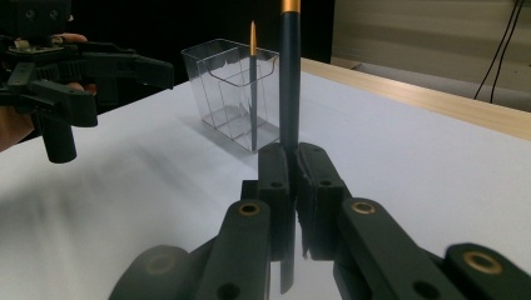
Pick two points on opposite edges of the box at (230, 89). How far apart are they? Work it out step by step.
Real size ≈ 12.4 cm
Edge pixels: (230, 40), (230, 139)
Size in pixels = 139 - 40 = 99 px
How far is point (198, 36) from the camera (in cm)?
85.5
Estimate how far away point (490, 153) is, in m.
0.267
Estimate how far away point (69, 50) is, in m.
0.220
